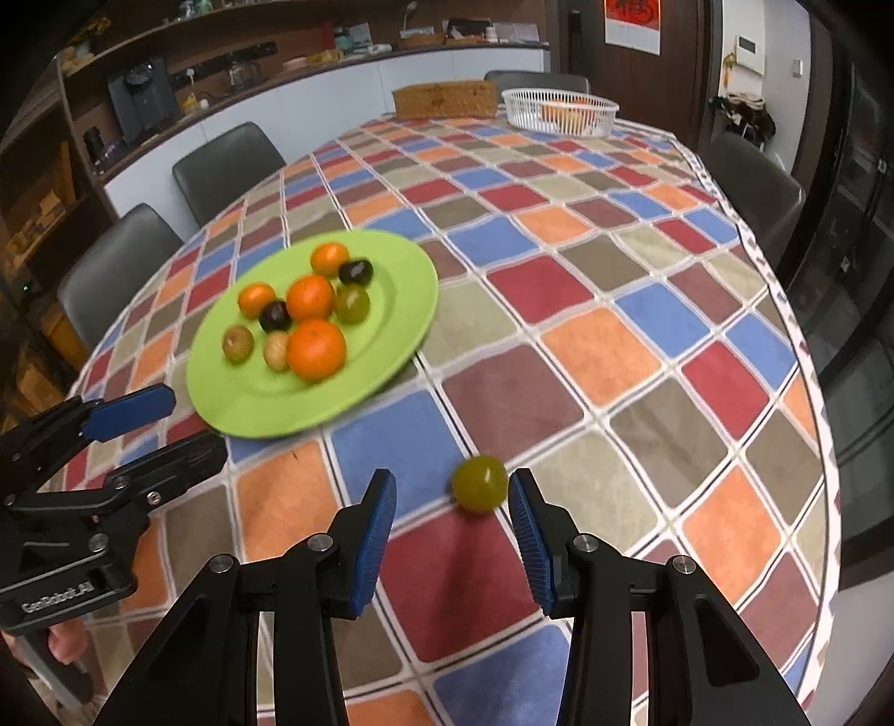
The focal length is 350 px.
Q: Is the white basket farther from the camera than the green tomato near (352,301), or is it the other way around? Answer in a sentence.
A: Of the white basket and the green tomato near (352,301), the one with the larger depth is the white basket.
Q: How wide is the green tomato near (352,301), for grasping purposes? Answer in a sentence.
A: A grasp on the green tomato near (352,301) requires a jaw opening of about 1.0 inches.
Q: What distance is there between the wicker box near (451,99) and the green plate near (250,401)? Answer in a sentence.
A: The wicker box near (451,99) and the green plate near (250,401) are 32.9 inches apart.
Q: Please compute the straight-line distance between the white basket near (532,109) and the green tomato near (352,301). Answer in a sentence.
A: The distance from the white basket near (532,109) to the green tomato near (352,301) is 24.5 inches.
